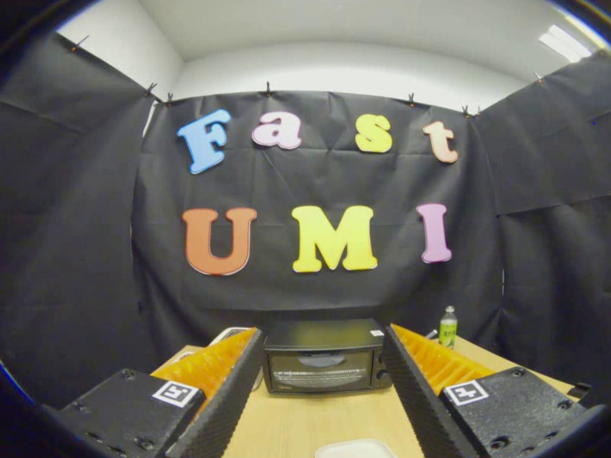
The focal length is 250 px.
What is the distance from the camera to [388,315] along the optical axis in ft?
3.05

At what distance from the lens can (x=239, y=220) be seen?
0.96m

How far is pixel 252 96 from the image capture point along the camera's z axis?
107.6cm

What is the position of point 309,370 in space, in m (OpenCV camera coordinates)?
(0.003, 0.396, 0.511)

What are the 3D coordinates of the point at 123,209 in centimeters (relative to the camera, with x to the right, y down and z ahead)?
(-74.7, -9.3, 79.5)

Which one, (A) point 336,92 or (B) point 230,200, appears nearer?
(B) point 230,200

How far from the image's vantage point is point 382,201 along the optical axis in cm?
104.9

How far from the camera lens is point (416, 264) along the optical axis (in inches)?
38.37

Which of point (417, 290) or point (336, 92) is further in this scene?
point (336, 92)

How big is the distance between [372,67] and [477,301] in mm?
1691

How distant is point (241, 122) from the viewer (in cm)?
104.6

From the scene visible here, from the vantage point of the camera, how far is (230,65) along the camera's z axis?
1.14 metres

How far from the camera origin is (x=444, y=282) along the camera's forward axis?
975 mm

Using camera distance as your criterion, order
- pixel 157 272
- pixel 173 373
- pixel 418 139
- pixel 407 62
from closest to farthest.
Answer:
1. pixel 173 373
2. pixel 157 272
3. pixel 418 139
4. pixel 407 62

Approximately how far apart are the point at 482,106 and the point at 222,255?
1928 millimetres

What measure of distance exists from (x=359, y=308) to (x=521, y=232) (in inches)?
35.58

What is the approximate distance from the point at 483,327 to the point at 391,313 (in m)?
0.56
